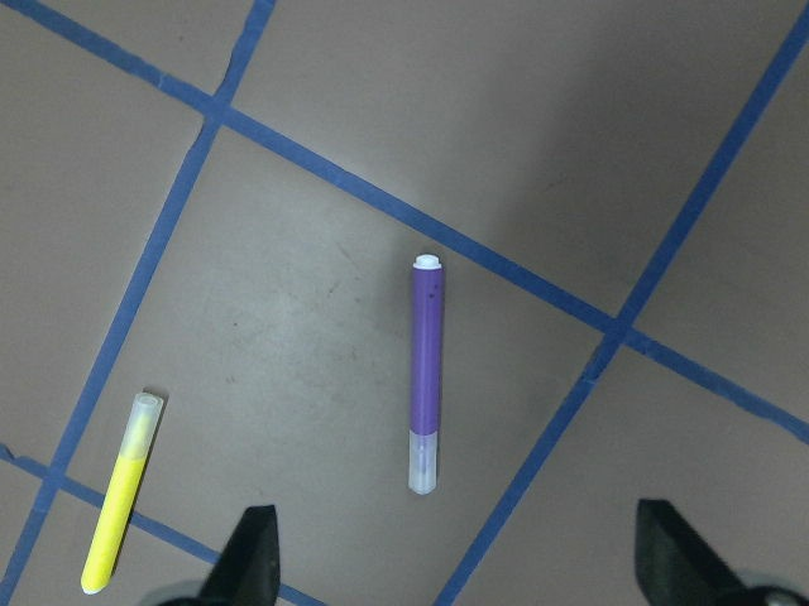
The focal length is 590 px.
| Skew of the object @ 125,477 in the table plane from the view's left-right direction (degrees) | 69° |
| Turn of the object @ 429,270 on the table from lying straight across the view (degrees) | 89° |
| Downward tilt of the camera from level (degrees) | 78° |
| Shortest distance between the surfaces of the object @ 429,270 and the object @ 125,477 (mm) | 141 millimeters |
